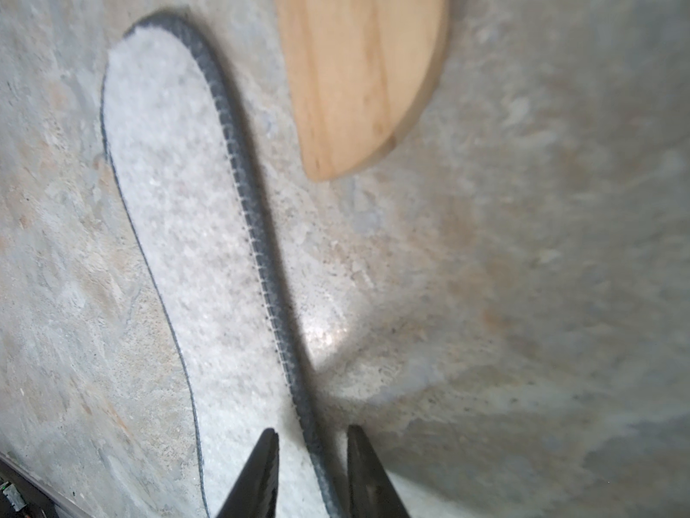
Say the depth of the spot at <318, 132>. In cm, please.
6 cm

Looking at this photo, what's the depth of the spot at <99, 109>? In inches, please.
4 in

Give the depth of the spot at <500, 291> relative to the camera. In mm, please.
71 mm

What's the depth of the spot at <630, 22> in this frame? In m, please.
0.06 m

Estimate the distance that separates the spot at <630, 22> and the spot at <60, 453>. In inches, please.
17 in

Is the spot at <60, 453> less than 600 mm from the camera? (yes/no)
yes

